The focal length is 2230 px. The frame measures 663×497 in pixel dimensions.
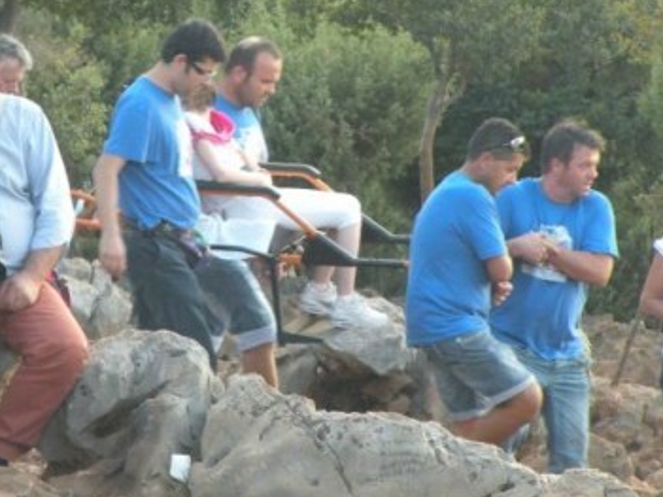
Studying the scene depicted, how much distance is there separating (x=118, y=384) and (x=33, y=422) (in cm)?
34

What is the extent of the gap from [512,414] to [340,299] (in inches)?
95.9

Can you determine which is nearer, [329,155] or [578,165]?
[578,165]

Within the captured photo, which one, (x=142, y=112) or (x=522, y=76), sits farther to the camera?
(x=522, y=76)

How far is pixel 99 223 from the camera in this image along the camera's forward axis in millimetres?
9353

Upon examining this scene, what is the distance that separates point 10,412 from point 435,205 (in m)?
2.27

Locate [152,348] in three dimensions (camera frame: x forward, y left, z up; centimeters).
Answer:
(836, 67, -37)

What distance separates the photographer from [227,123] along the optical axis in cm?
1036

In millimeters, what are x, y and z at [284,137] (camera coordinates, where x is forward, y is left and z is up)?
(34106, 723, 1706)

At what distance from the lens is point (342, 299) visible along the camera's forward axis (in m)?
11.8

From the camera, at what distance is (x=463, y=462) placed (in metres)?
7.44

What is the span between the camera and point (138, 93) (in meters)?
9.30

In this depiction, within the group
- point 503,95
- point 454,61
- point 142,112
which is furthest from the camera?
point 503,95

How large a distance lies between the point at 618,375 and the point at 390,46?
14787 millimetres

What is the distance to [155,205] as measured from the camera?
929cm

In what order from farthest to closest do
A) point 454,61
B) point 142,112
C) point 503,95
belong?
1. point 503,95
2. point 454,61
3. point 142,112

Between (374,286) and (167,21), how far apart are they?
21.7ft

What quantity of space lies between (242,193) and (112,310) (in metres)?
2.37

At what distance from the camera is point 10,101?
789 centimetres

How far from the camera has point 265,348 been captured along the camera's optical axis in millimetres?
9906

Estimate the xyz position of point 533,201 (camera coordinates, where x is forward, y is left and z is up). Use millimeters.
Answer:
(9957, -900, 211)

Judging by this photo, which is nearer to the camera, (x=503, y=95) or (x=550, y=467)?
(x=550, y=467)

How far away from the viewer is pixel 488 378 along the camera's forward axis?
9.49 metres
